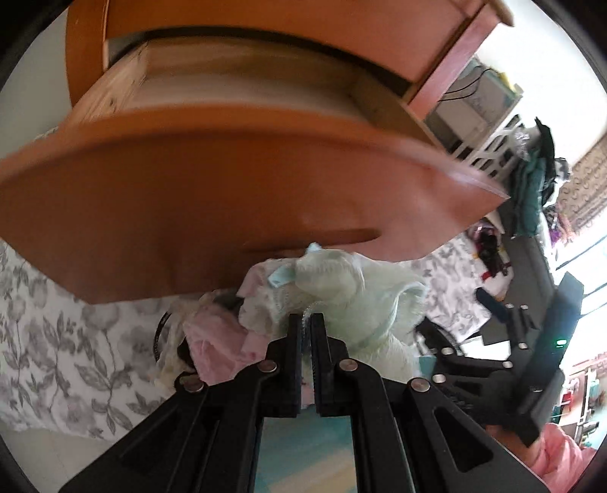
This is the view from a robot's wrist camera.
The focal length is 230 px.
the point at (447, 258) distance from viewpoint: 515 mm
the point at (220, 134) z distance from camera: 64 mm
d(the point at (447, 258), the point at (350, 141)): 560 mm
depth at the point at (155, 287): 152 mm
